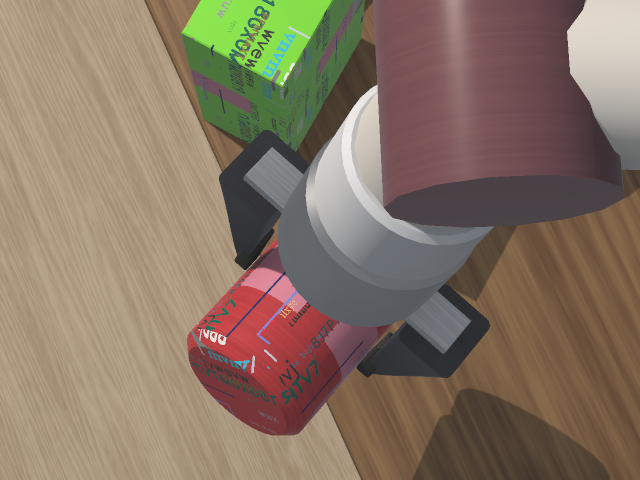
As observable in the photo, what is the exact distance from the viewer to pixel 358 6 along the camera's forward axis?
3.157ft

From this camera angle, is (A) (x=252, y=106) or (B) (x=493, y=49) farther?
(A) (x=252, y=106)

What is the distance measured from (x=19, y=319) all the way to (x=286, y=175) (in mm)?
1136

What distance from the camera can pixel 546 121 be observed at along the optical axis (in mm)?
545

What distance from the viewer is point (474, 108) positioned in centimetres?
54.7

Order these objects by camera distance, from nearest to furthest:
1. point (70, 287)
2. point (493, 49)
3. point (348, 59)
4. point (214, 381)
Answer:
1. point (493, 49)
2. point (214, 381)
3. point (348, 59)
4. point (70, 287)

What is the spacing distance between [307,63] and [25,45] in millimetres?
1067

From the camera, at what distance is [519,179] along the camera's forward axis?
1.793 feet

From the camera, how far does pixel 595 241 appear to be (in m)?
1.02

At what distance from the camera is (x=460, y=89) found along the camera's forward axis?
551 mm

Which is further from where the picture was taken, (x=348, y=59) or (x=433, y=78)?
(x=348, y=59)

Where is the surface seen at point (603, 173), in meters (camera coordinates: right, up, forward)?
(0.096, 0.022, 0.555)

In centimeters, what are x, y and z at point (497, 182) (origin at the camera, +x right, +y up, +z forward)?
(5.9, 1.9, 55.0)

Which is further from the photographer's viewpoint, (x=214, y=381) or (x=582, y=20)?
(x=214, y=381)

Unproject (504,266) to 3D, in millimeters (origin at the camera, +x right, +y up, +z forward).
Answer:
(114, -16, 1016)

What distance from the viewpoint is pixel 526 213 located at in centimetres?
60.2

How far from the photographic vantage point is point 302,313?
0.80m

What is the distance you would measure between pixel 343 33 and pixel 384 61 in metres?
0.39

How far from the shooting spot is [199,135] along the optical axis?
6.161 ft

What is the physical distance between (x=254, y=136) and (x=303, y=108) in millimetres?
51

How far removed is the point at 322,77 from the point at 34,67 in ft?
3.23

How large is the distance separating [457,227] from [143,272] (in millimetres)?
1234

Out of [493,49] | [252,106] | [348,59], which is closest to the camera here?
[493,49]
